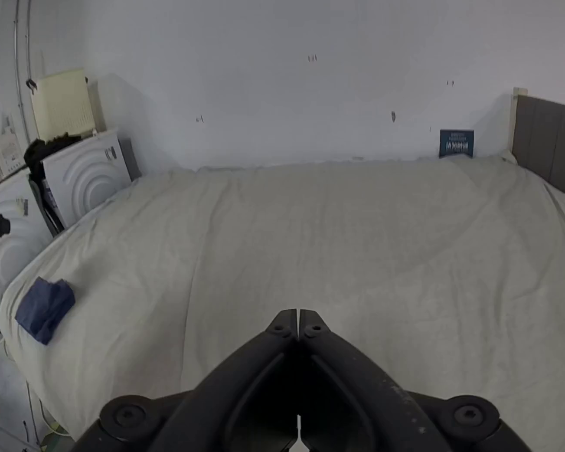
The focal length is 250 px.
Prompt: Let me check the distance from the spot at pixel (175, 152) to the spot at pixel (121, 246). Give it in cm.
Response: approx 88.6 cm

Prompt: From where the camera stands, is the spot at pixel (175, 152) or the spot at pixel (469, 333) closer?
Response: That would be the spot at pixel (469, 333).

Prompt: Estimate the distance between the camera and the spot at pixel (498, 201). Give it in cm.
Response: Roughly 50.0 cm.

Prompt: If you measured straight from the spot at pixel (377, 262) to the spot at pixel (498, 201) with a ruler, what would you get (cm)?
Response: roughly 43.4 cm

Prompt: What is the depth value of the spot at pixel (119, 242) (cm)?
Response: 67.9 cm or so.

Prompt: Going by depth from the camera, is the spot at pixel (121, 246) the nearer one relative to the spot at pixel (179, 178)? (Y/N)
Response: Y

